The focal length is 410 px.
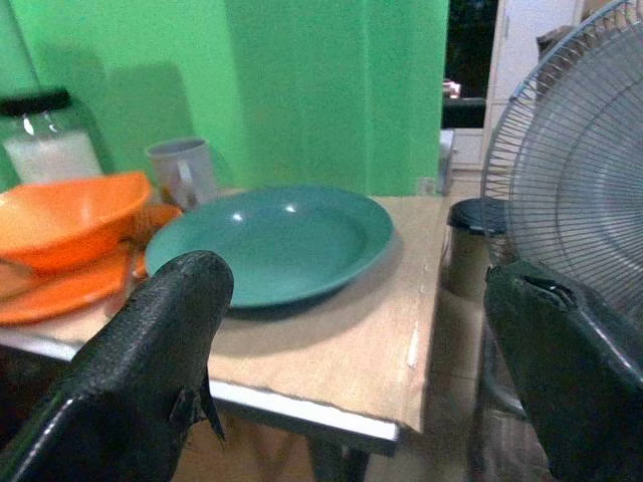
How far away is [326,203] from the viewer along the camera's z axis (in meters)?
0.471

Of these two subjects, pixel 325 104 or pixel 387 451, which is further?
pixel 325 104

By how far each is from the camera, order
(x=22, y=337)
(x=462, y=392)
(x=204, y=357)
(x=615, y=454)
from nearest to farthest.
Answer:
(x=615, y=454) → (x=204, y=357) → (x=22, y=337) → (x=462, y=392)

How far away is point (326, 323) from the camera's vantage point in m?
0.318

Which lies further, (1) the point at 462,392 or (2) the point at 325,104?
(1) the point at 462,392

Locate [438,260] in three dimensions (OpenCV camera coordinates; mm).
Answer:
(106, 19, 383)

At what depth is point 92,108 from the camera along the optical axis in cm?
60.6

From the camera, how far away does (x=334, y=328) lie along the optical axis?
312 mm

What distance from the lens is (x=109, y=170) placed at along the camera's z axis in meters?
0.649

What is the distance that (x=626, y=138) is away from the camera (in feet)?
1.368

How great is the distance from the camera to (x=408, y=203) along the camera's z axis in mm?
496

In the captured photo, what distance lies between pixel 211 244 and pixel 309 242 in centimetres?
10.3

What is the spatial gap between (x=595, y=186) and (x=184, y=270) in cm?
48.4

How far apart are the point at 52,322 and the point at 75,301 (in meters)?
0.024

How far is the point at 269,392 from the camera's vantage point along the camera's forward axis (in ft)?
0.866

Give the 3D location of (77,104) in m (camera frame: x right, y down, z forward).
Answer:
(-0.371, -0.204, 0.611)

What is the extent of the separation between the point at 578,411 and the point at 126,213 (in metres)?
0.399

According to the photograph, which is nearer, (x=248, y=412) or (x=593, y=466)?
(x=593, y=466)

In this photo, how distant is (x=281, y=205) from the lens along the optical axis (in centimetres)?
48.2

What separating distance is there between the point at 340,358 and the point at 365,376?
0.023 metres

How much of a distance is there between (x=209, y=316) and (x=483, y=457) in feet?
1.984

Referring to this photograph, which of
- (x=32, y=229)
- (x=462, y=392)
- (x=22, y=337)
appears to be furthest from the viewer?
(x=462, y=392)

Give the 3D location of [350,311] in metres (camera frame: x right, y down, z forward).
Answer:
(0.020, 0.057, 0.328)
